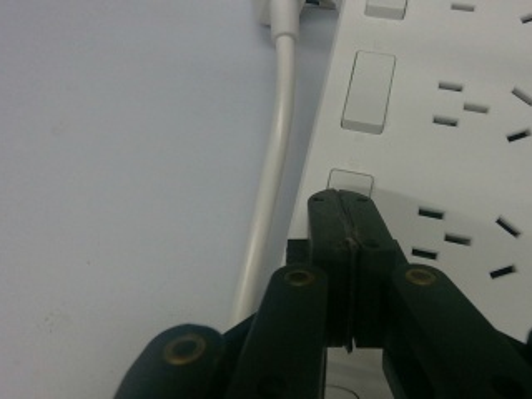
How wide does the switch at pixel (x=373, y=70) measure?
0.5 inches.

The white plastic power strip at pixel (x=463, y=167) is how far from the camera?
4.5 inches.

